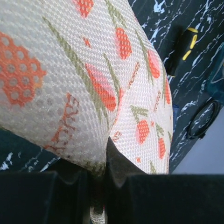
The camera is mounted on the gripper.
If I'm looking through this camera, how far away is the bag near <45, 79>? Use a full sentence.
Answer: The bag near <45, 79> sits 0.080 meters from the camera.
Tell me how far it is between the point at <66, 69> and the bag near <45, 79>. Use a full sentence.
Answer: The distance from the point at <66, 69> to the bag near <45, 79> is 0.012 meters.
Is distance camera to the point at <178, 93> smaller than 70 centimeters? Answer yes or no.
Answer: Yes
